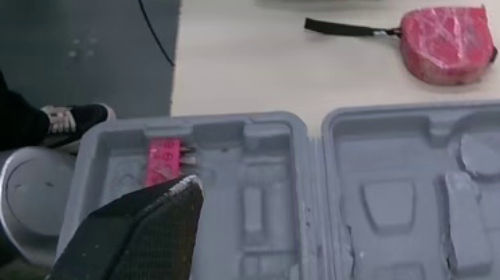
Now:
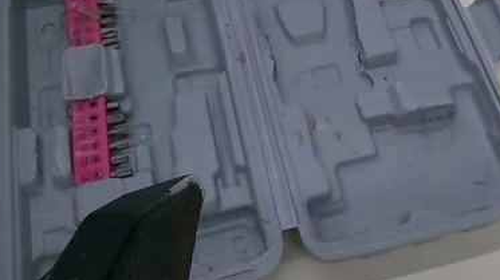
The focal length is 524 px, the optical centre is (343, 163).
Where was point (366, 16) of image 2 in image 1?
[461, 215]
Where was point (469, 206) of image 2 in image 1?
out of view
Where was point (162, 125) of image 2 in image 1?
out of view
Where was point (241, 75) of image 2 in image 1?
[316, 273]
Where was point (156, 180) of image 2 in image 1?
out of view
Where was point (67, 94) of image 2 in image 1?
hidden
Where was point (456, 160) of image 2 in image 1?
out of view
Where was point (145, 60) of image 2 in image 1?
[216, 231]
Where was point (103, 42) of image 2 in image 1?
hidden
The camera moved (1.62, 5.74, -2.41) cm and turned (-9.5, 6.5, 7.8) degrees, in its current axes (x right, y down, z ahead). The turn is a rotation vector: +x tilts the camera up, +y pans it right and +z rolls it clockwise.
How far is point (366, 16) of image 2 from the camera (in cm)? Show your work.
Same point in image 1: (461, 215)
Lens distortion: small
Without the rotation = (461, 215) rotated by (9.5, -6.5, -7.8) degrees = (400, 116)
Shift in y = 116 − 16 = 100 px
Pixels from centre = 116 − 163 = -47 px
Depth = (focal length × move down − pixels from centre × move ahead) / shift = (524 × 5.74 − (-47) × (-2.41)) / 100 = (3007.76 − 113.27) / 100 = 2894.49 / 100 = 28.9 cm
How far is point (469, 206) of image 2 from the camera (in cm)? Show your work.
Same point in image 1: out of view, so can't triangulate
Depth by eye ≈ 26.0 cm
